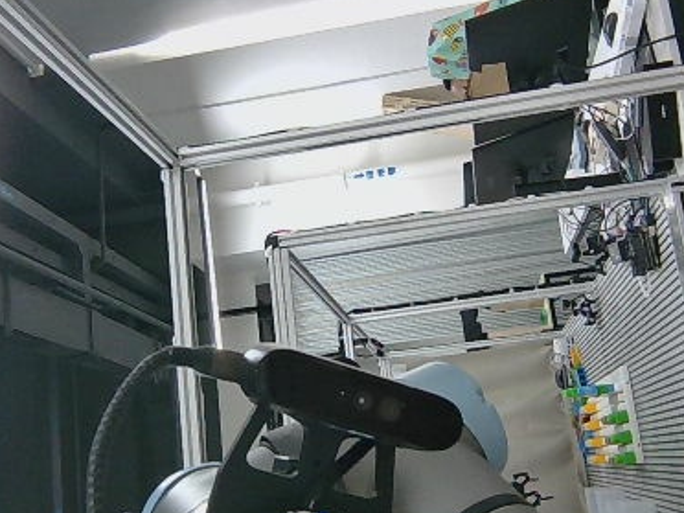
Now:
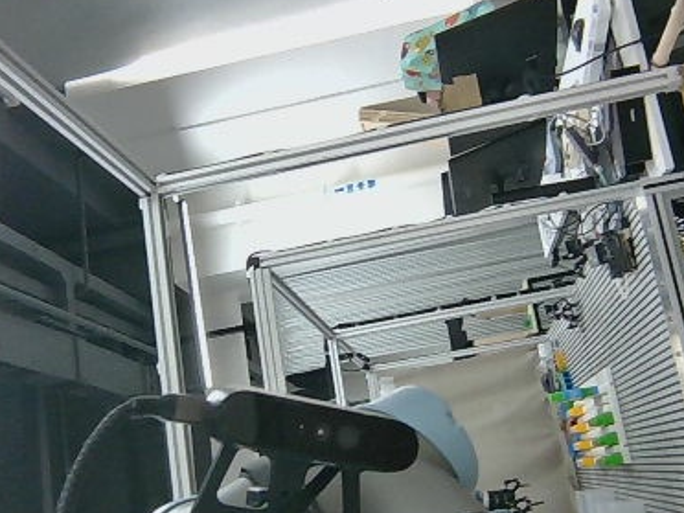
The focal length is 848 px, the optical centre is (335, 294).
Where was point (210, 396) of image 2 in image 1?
moved
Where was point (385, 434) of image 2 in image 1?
moved
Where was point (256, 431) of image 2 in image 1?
moved
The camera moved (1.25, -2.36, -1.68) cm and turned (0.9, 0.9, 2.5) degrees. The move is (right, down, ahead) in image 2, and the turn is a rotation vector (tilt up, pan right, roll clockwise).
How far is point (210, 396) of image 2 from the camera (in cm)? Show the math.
Match in image 1: it moved, so can't triangulate
Estimated depth: about 32.7 cm
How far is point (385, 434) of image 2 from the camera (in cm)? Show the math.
Match in image 1: it moved, so can't triangulate
Estimated depth: about 34.6 cm
